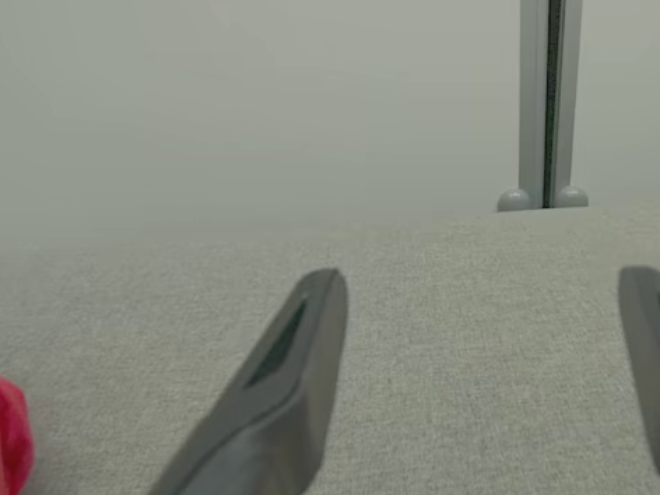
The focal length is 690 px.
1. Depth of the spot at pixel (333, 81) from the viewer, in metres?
0.749 metres.
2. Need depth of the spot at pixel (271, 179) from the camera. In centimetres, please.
80.4 centimetres.
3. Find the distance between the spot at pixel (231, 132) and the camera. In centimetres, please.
78.1 centimetres.
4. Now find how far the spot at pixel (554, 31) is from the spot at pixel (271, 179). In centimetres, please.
35.5 centimetres.
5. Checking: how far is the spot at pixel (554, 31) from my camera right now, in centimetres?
71.8 centimetres.
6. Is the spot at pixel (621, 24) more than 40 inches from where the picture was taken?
No.
